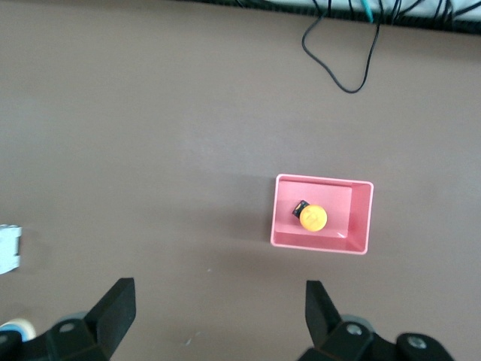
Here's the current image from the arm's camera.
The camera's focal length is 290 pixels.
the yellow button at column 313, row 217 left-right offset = Right 114 mm
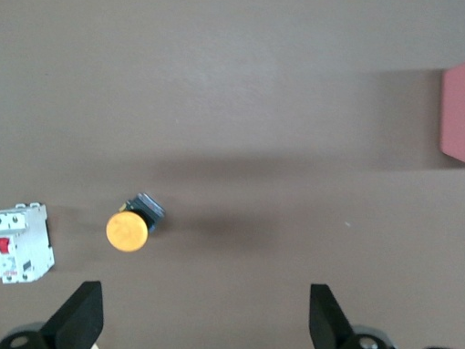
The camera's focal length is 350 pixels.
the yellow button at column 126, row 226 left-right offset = Left 89 mm
